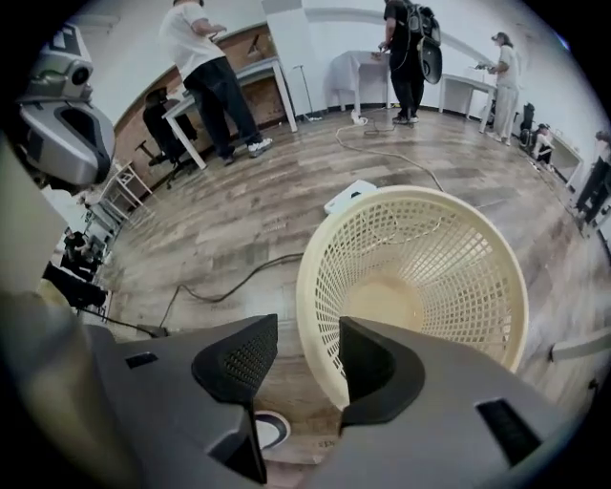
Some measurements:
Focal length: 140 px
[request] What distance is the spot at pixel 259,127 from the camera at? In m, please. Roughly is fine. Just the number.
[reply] 1.53
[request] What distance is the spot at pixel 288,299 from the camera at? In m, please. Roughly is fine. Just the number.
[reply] 0.38
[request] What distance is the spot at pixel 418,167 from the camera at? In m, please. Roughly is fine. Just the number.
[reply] 0.58
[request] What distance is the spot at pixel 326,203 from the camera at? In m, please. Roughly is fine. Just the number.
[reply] 0.55
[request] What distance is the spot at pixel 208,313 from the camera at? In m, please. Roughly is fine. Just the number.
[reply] 0.39
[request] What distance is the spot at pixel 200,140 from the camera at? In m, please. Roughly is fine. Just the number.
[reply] 1.44
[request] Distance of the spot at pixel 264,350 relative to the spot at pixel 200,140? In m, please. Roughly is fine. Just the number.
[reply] 2.49
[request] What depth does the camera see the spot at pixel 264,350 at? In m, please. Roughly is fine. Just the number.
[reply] 0.08
